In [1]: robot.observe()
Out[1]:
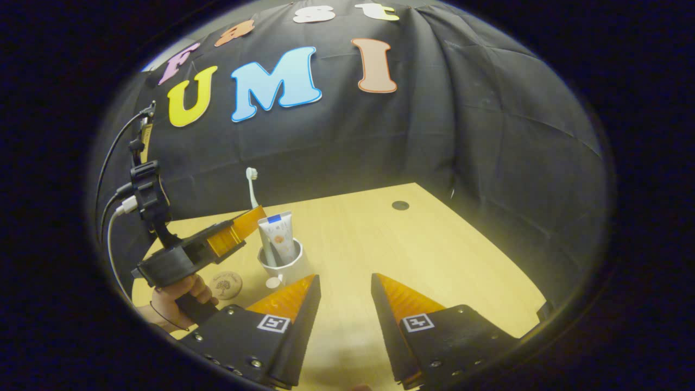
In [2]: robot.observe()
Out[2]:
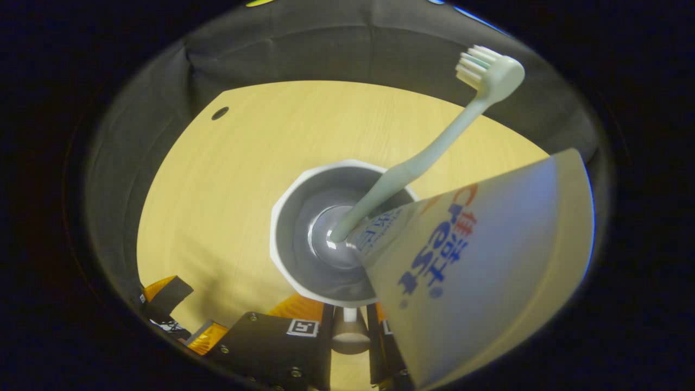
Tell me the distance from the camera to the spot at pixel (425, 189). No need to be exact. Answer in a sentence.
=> The camera is separated from the spot at pixel (425, 189) by 9in.
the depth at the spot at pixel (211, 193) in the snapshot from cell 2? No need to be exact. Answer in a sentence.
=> The depth of the spot at pixel (211, 193) in the snapshot from cell 2 is 9in.
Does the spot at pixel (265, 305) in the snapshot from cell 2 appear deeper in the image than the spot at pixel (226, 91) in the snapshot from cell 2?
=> no
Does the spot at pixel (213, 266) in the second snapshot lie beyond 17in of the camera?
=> no
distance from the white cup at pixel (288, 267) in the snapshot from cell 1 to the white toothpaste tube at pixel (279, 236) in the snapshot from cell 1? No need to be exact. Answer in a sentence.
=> The white cup at pixel (288, 267) in the snapshot from cell 1 and the white toothpaste tube at pixel (279, 236) in the snapshot from cell 1 are 2in apart.
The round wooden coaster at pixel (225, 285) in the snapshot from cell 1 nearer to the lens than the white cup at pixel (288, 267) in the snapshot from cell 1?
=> no
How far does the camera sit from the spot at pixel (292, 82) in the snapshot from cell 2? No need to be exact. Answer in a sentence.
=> The estimated depth of the spot at pixel (292, 82) in the snapshot from cell 2 from the camera is 13in.
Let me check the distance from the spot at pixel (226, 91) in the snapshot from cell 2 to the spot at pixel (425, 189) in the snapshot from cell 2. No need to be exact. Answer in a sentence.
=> Measured in 3D, the distance from the spot at pixel (226, 91) in the snapshot from cell 2 to the spot at pixel (425, 189) in the snapshot from cell 2 is 27in.
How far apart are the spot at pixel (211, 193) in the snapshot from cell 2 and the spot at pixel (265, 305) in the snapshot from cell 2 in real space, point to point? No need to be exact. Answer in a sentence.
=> The distance of the spot at pixel (211, 193) in the snapshot from cell 2 from the spot at pixel (265, 305) in the snapshot from cell 2 is about 9in.
